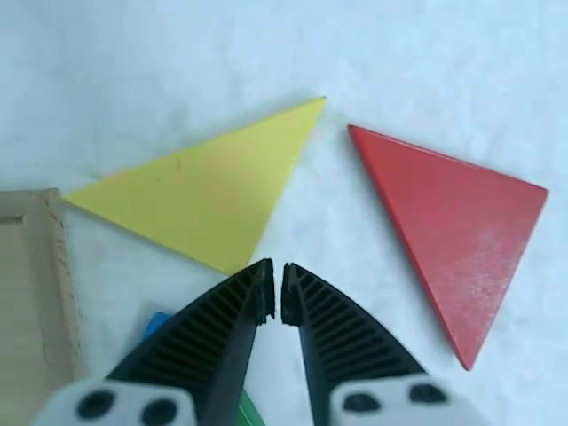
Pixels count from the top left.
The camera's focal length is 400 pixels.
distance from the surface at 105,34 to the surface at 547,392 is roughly 21.0 centimeters
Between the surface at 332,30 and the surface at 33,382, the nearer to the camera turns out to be the surface at 332,30.
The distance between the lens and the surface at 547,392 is 15.4 centimeters.
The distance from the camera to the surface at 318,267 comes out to 14.9 centimeters.
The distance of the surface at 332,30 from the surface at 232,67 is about 3.5 centimeters.
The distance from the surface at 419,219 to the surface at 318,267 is 4.0 centimeters.
